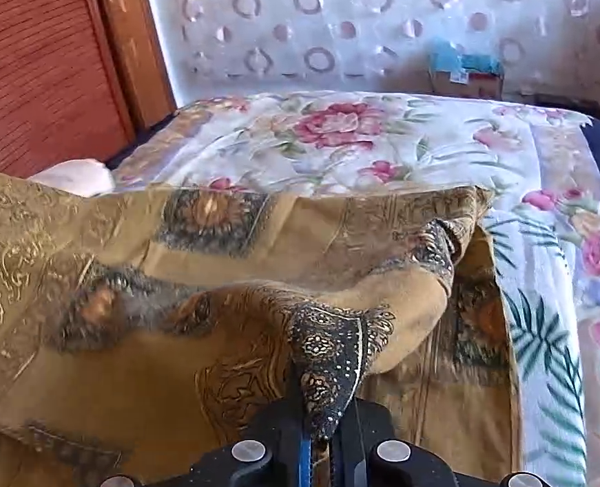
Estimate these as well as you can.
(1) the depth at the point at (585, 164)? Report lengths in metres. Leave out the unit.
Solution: 0.908
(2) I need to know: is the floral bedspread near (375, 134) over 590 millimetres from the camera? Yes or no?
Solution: yes
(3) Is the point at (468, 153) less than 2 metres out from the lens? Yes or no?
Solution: yes
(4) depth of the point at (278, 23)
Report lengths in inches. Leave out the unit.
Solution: 75.7
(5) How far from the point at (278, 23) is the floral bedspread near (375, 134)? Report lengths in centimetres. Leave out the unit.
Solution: 116.0
